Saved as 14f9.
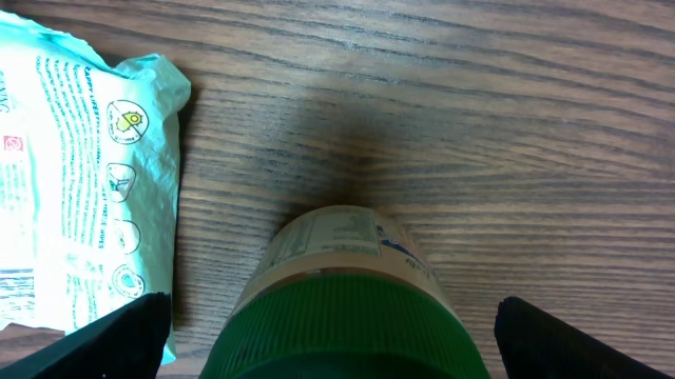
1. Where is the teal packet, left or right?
left
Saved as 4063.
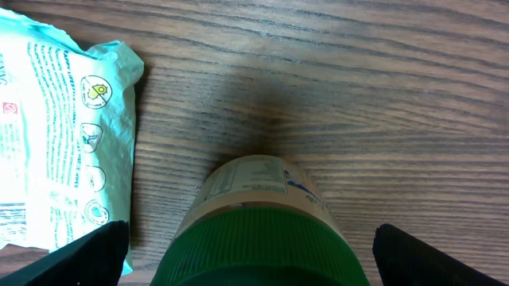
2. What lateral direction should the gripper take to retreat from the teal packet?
right
